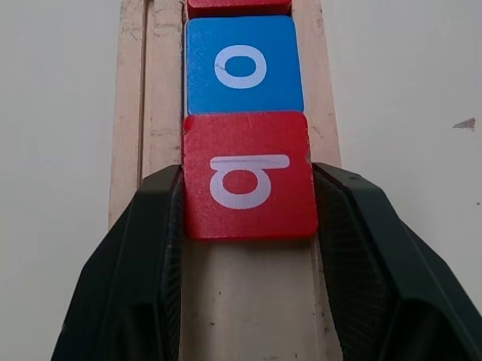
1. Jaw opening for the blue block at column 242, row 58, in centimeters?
About 3 cm.
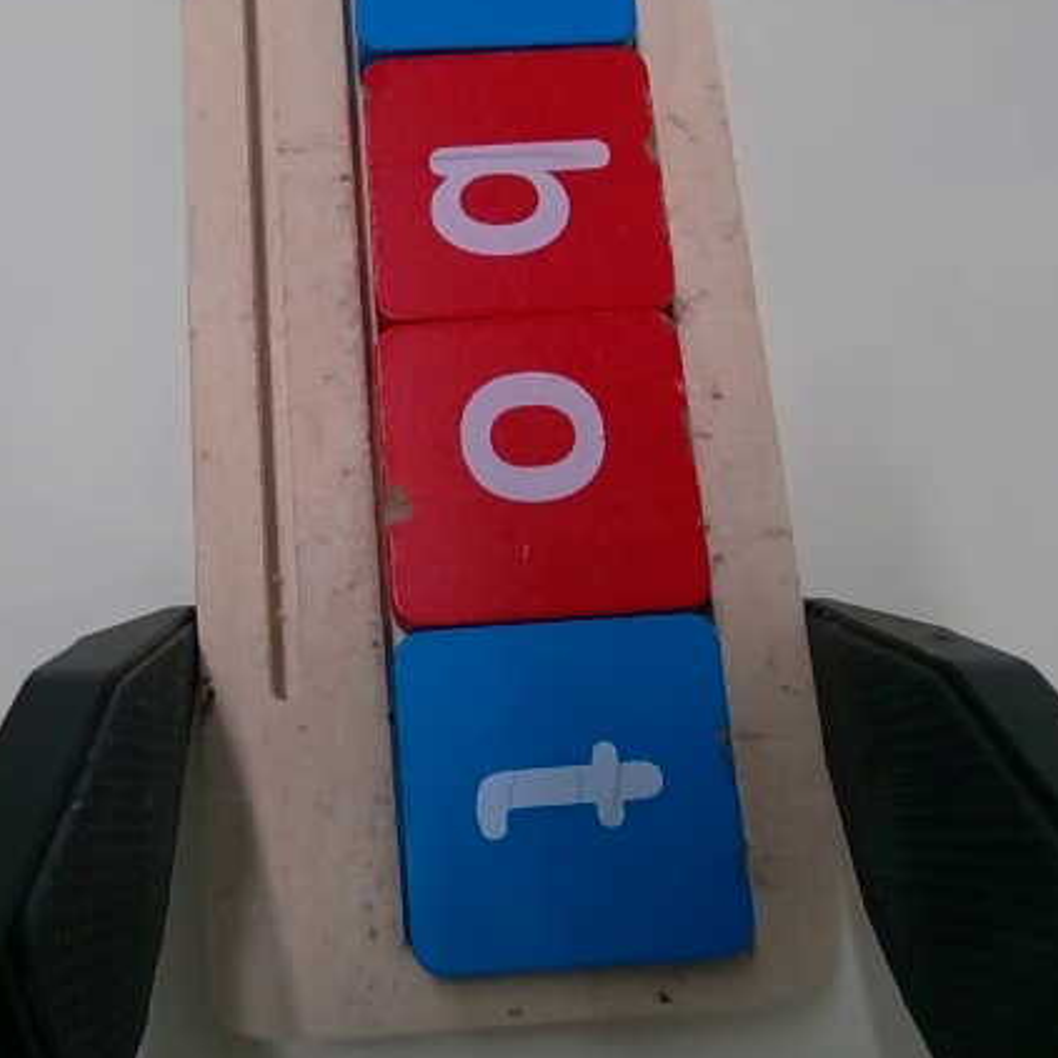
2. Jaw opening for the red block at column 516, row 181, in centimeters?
About 3 cm.
